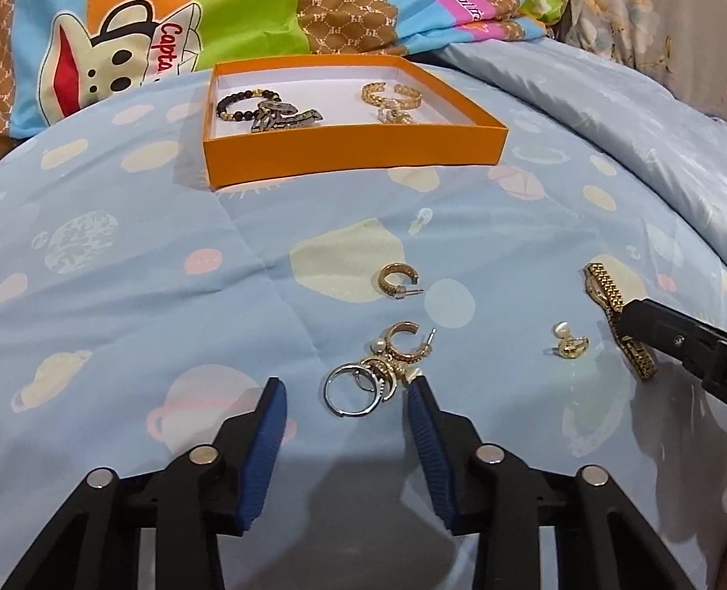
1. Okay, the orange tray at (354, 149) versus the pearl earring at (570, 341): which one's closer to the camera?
pearl earring
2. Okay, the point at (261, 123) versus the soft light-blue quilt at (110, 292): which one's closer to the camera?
soft light-blue quilt at (110, 292)
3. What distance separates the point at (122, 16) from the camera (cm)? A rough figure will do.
25
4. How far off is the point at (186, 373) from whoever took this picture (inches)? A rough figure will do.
5
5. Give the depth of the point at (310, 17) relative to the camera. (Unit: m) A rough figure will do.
0.37
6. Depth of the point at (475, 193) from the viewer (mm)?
217
